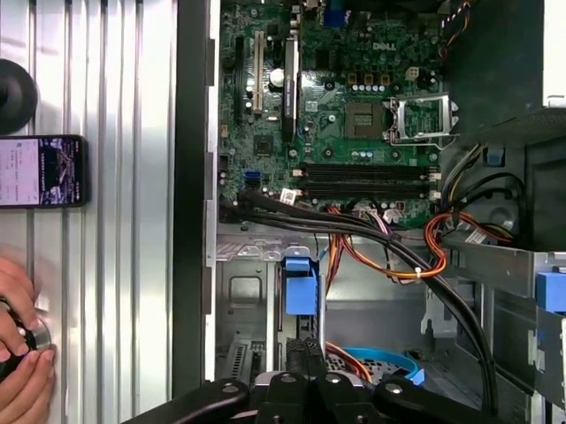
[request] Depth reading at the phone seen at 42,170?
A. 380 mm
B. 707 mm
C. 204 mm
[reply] A
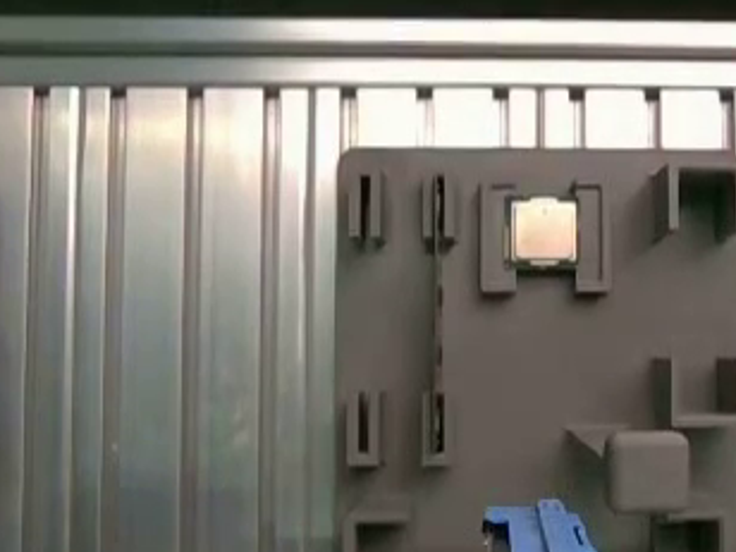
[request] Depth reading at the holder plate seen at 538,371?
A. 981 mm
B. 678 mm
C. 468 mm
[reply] C
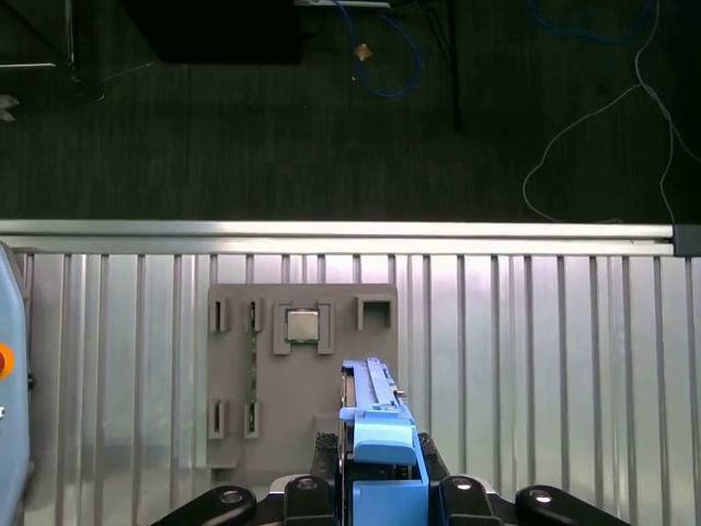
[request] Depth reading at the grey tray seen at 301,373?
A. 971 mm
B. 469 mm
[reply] B
